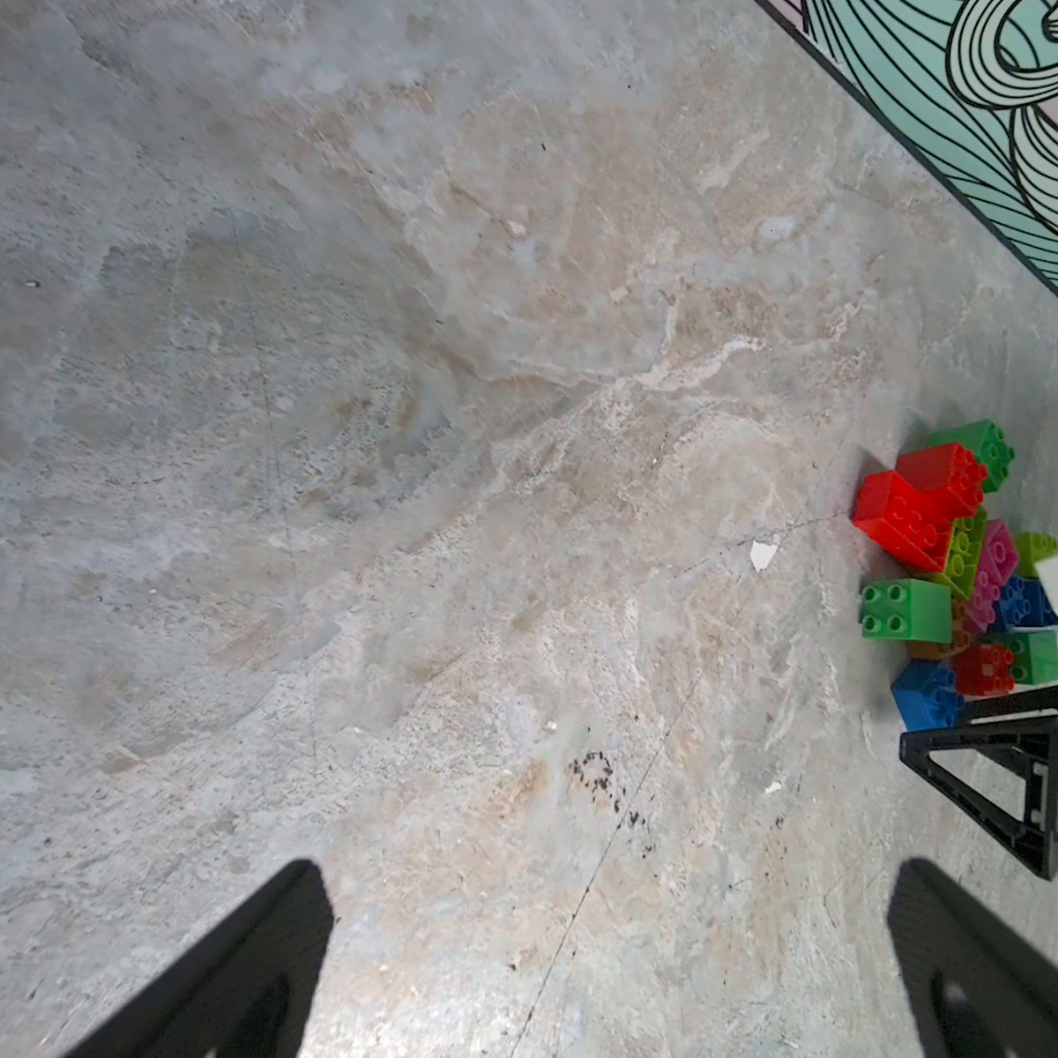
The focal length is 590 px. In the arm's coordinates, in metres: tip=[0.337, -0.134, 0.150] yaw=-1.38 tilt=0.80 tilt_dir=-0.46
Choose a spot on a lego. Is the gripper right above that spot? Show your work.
Lego: at (946, 472)
Going straight down, the gripper lands at: (405, 740)
Gap right in the picture ≈ 0.308 m
Gap up in the picture ≈ 0.124 m
Picture right, in the arm's axes = (cos(yaw), sin(yaw)) = (cos(-1.38), sin(-1.38)) = (0.190, -0.982)
Picture up, in the arm's axes = (-sin(yaw), cos(yaw)) = (0.982, 0.190)
Move = gap right × picture right + gap up × picture up = 0.308 × (0.190, -0.982) + 0.124 × (0.982, 0.190) = (0.180, -0.279) m
Goal = tip + move = (0.337, -0.134) + (0.180, -0.279) = (0.517, -0.413) m
Distance to move = √(0.180² + (-0.279)²) = 0.332 m
Lined up (within 0.02 m)? 0.332 ≥ 0.02, so no
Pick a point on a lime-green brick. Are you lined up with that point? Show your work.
Lime-green brick: at (905, 607)
Going straight down, the gripper lands at: (405, 740)
Gap right in the picture ≈ 0.269 m
Gap up in the picture ≈ 0.047 m
Picture right, in the arm's axes = (cos(yaw), sin(yaw)) = (cos(-1.38), sin(-1.38)) = (0.190, -0.982)
Picture up, in the arm's axes = (-sin(yaw), cos(yaw)) = (0.982, 0.190)
Move = gap right × picture right + gap up × picture up = 0.269 × (0.190, -0.982) + 0.047 × (0.982, 0.190) = (0.097, -0.255) m
Goal = tip + move = (0.337, -0.134) + (0.097, -0.255) = (0.434, -0.389) m
Distance to move = √(0.097² + (-0.255)²) = 0.273 m
Lined up (within 0.02 m)? 0.273 ≥ 0.02, so no
